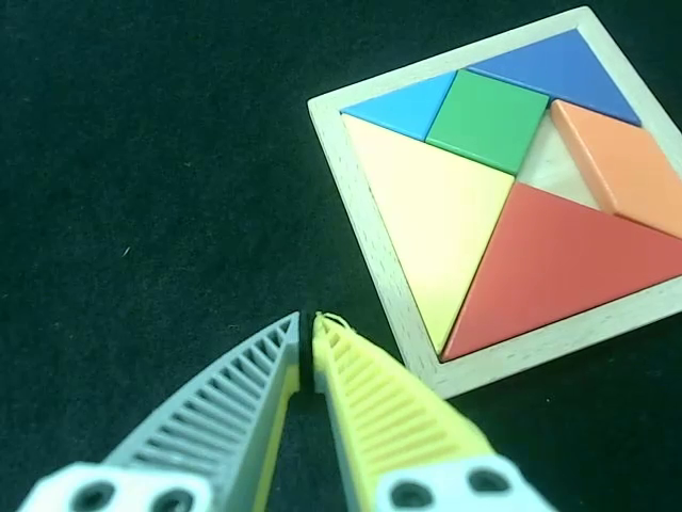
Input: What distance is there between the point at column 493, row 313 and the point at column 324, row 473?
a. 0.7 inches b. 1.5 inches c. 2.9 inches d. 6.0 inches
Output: c
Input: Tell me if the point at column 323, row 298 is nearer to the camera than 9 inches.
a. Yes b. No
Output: a
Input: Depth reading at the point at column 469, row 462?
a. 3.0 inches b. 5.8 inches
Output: a
